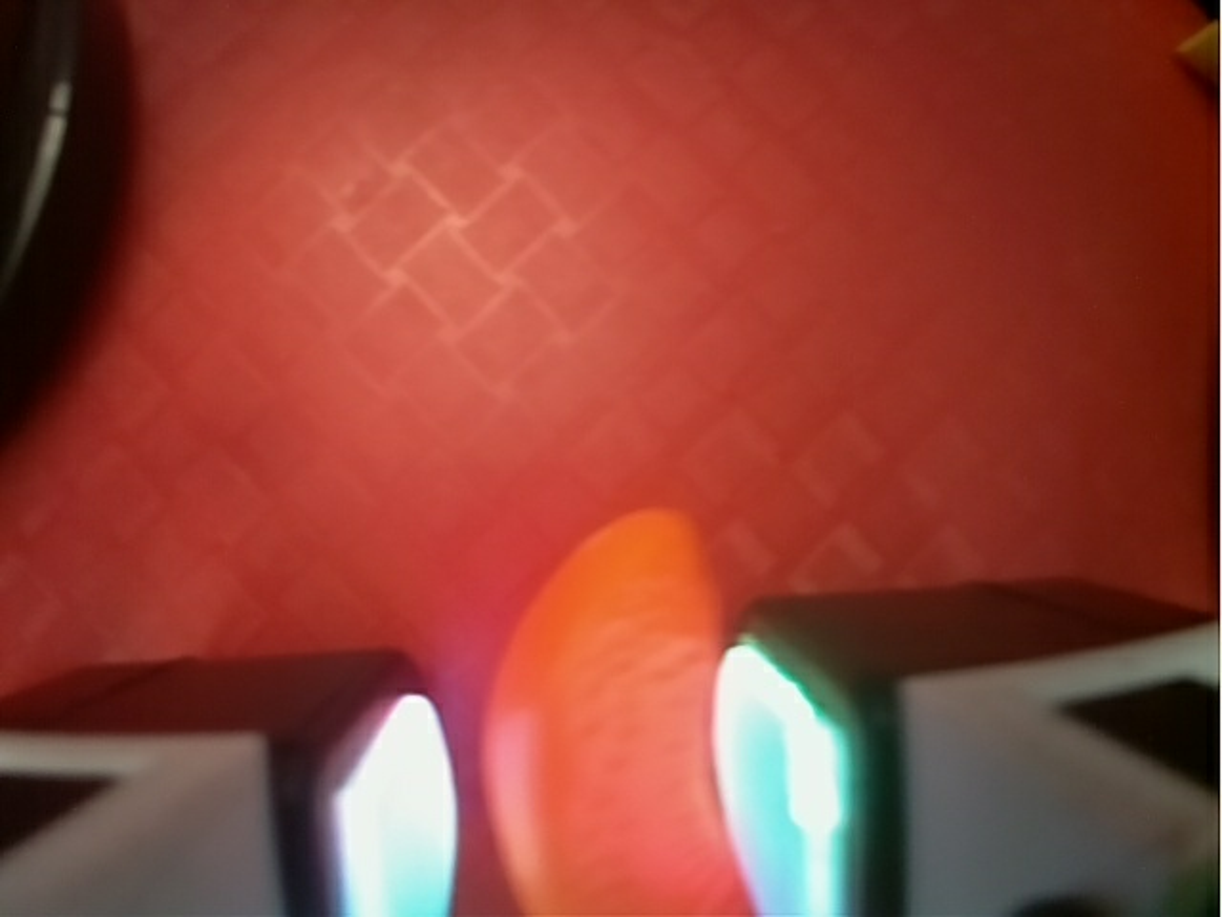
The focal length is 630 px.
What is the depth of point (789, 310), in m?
0.066
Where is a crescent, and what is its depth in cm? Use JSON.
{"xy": [608, 738], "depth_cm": 6.3}
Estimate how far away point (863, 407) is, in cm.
6.6
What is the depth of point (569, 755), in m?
0.063
